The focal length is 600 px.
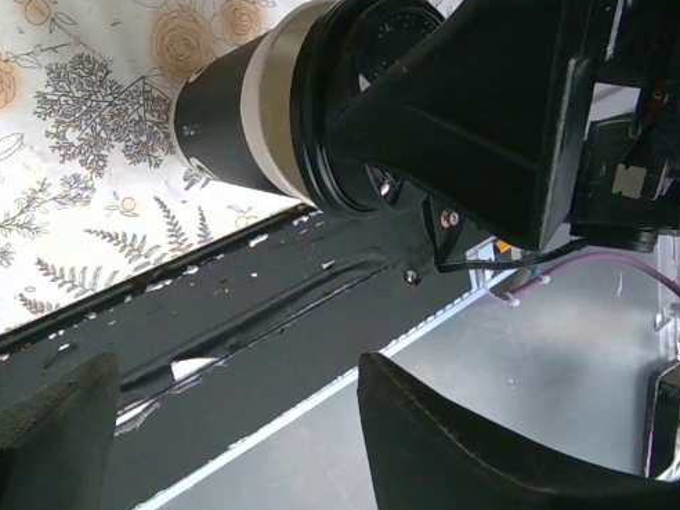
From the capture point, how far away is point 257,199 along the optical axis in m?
0.365

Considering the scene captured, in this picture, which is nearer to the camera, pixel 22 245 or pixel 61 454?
pixel 61 454

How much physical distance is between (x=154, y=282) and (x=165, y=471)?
115mm

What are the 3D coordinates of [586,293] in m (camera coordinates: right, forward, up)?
(0.244, 0.639, -0.040)

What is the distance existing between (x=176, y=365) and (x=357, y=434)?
16.7cm

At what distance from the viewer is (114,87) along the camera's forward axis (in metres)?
0.297

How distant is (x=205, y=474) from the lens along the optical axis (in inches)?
14.08

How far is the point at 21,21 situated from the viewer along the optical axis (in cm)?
26.4

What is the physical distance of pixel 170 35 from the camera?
0.315 metres

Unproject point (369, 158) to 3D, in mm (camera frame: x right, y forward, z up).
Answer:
(9, 197, 31)

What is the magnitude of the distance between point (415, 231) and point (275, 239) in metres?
0.126

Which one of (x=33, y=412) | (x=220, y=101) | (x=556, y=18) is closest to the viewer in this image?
(x=33, y=412)

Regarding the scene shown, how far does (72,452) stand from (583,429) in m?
0.671

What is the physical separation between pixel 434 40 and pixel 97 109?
20.0 cm

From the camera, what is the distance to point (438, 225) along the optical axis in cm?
46.7

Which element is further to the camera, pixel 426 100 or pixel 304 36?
pixel 304 36

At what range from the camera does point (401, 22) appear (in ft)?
0.740

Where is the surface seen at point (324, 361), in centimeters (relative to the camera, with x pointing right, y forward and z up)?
(-1.2, 41.1, -7.4)

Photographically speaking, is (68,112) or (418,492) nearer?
(418,492)

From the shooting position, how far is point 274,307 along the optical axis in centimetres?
38.1

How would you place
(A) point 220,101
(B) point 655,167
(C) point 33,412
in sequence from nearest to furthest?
(C) point 33,412 → (B) point 655,167 → (A) point 220,101

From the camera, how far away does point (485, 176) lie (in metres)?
0.169
